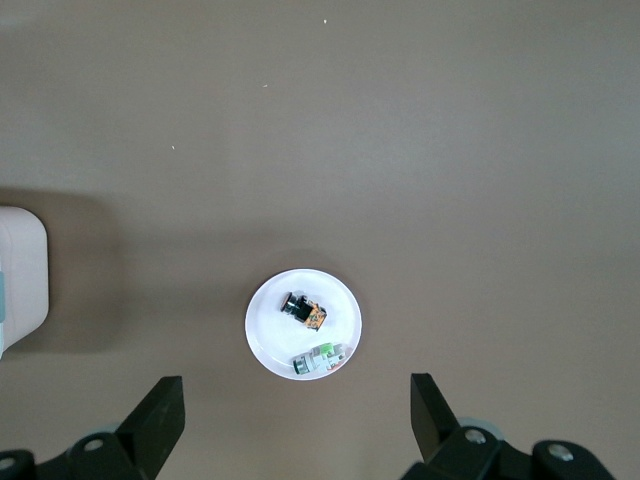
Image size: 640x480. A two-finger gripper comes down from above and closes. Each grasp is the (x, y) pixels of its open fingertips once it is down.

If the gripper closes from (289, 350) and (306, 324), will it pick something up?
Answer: No

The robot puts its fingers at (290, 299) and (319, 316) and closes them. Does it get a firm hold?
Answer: No

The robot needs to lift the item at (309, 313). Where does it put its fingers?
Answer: [[296, 321], [314, 294]]

